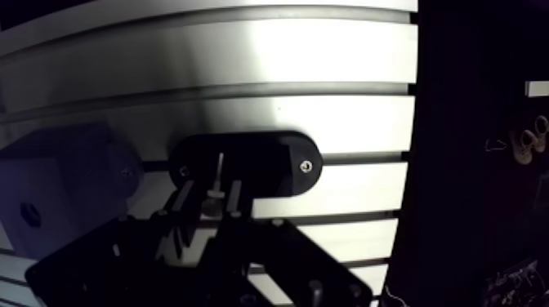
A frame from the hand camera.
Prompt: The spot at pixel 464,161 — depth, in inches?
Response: Around 50.9 inches.

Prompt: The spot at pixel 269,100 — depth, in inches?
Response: Around 7.8 inches.

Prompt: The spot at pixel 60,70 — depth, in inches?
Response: Around 7.2 inches.

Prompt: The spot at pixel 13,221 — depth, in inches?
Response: Around 6.0 inches.

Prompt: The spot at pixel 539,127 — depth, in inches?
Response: Around 43.1 inches.

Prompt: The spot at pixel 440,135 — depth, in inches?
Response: Around 49.1 inches.

